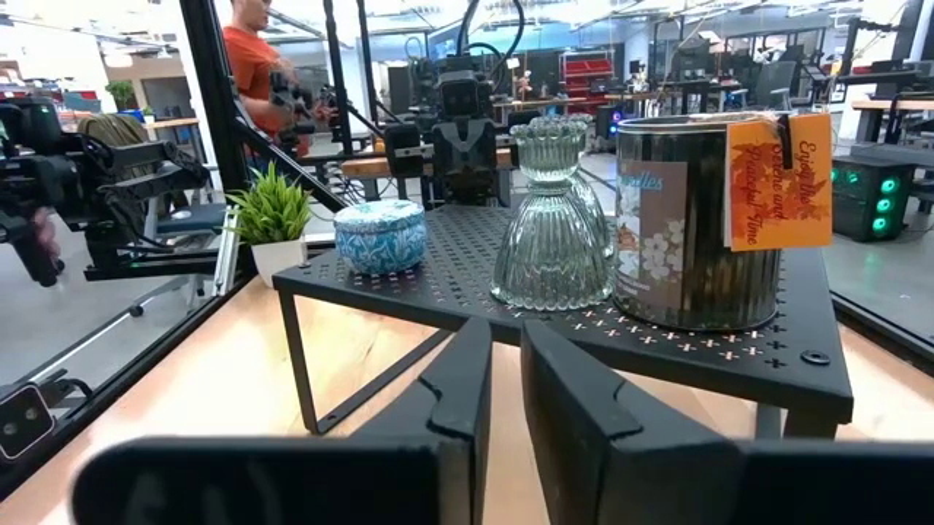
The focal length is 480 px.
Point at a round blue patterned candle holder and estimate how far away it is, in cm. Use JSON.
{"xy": [381, 231], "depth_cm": 29.7}
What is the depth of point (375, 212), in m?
0.312
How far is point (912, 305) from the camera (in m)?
2.158
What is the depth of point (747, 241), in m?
0.184
